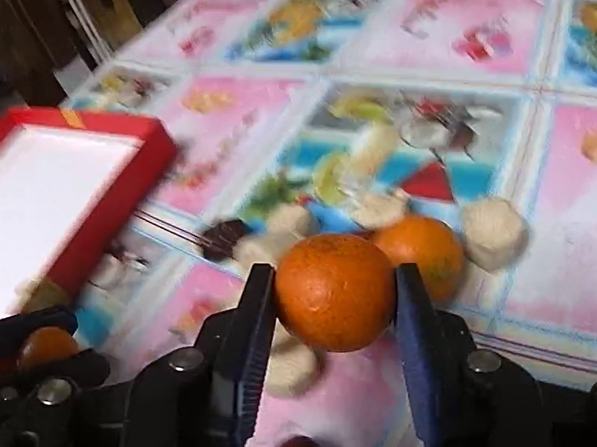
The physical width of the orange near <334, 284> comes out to 3cm.
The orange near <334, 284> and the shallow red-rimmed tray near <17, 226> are 30cm apart.
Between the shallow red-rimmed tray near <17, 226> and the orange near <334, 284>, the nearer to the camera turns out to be the orange.
